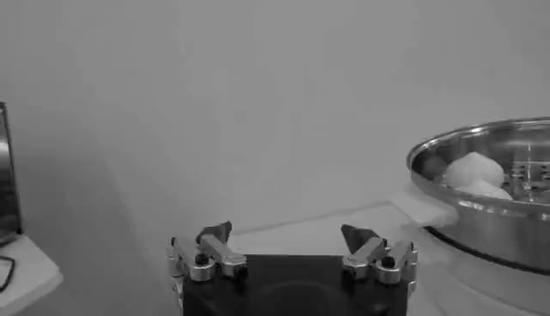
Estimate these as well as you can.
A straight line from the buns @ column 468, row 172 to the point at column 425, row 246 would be 152 millimeters long.
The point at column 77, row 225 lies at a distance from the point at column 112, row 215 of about 109 millimeters.
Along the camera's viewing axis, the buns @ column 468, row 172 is 420 millimeters out.
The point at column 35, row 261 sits 427 millimeters from the camera.
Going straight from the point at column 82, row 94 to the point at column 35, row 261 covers 406 millimeters.
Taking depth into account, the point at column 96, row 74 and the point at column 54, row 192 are 351 millimeters apart.
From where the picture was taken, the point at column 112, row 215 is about 772 millimeters away.
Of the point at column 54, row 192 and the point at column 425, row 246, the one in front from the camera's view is the point at column 425, row 246.
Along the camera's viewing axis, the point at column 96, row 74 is 658 millimeters out.
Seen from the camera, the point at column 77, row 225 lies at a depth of 784 millimeters.
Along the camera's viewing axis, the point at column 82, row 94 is 673 millimeters out.
